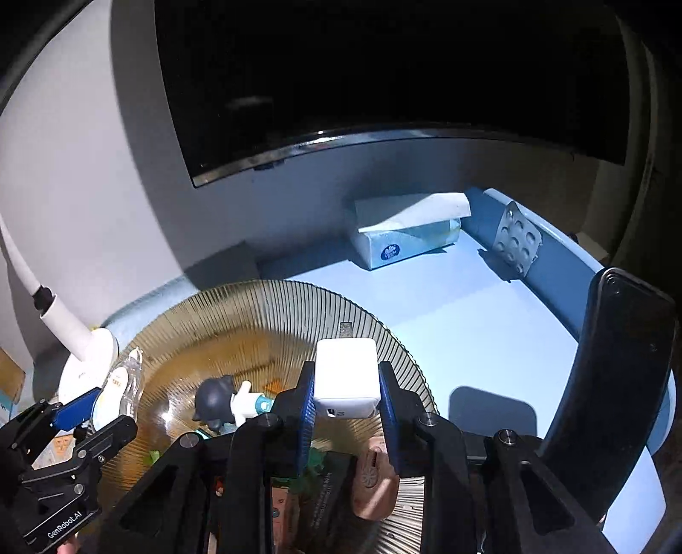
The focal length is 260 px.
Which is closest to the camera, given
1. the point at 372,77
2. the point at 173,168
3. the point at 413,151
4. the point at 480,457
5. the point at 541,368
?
the point at 480,457

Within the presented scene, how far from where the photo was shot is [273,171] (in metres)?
0.276

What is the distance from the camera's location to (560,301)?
224 millimetres

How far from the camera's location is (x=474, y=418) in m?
0.180

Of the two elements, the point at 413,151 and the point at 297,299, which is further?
the point at 413,151

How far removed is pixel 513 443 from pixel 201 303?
0.233 meters

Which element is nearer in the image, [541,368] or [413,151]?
[541,368]

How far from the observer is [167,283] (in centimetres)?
31.5

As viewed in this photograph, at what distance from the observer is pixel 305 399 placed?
0.089 m

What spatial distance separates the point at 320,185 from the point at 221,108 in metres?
0.183

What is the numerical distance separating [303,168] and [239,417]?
0.275 m

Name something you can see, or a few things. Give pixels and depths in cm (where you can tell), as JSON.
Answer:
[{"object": "tissue box", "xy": [405, 230], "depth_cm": 28.9}, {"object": "dark phone", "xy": [614, 375]}, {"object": "blister pack", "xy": [516, 241], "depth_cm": 25.9}, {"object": "dark-headed white figurine", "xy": [226, 401], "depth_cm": 18.2}, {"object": "white USB charger block", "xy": [346, 377], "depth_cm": 10.0}]

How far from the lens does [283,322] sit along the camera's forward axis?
22.2cm

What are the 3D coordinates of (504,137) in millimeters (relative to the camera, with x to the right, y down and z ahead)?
(186, -190, 216)

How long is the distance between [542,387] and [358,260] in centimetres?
26.0

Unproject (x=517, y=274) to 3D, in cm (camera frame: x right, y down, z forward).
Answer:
(22.3, -3.6, 28.3)

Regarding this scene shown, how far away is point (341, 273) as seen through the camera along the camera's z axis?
31.8 cm

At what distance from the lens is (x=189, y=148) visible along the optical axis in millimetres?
145
